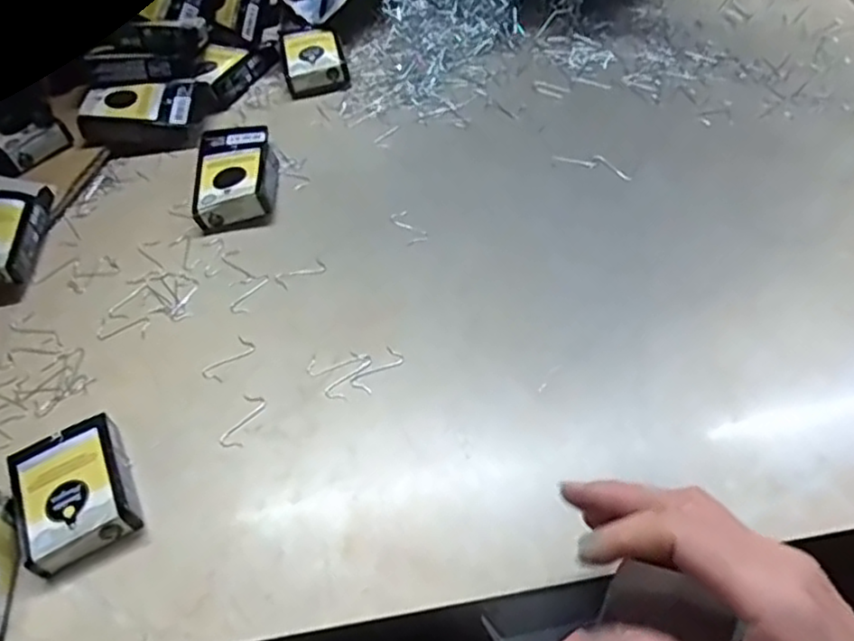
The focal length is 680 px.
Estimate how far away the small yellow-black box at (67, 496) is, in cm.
37.2
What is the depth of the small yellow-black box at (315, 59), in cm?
61.0
